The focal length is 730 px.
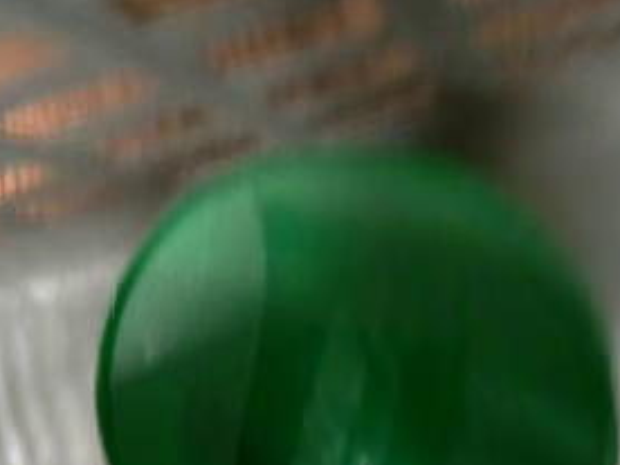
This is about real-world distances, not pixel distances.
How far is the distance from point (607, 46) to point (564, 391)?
0.077m

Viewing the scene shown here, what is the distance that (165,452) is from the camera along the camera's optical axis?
9.6 centimetres

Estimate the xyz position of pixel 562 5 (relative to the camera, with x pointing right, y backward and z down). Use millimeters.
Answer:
(38, -111, -34)

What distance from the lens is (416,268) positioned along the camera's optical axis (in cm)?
8.6

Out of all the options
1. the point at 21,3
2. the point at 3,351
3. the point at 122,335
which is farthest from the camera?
the point at 3,351

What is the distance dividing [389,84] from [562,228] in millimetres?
52

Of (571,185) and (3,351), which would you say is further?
(3,351)

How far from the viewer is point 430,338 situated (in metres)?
0.086

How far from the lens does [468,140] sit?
0.153 m

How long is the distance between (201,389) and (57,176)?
7.1cm

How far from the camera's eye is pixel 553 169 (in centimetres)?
15.1

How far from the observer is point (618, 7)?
0.381 feet

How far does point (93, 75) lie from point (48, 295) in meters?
0.112

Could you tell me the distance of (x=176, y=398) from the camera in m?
0.095

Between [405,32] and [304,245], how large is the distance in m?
0.040

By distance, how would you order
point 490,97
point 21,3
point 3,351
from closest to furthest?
point 21,3 < point 490,97 < point 3,351

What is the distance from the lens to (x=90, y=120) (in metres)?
0.117

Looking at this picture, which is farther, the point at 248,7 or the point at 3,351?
the point at 3,351

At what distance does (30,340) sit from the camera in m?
0.200

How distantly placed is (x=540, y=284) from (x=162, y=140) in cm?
7.9

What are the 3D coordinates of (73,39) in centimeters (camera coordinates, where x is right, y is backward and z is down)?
(-2.8, -8.8, -2.3)

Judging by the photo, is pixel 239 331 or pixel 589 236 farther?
pixel 589 236

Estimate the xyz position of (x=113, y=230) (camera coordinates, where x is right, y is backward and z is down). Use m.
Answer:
(-0.049, -0.184, 0.000)
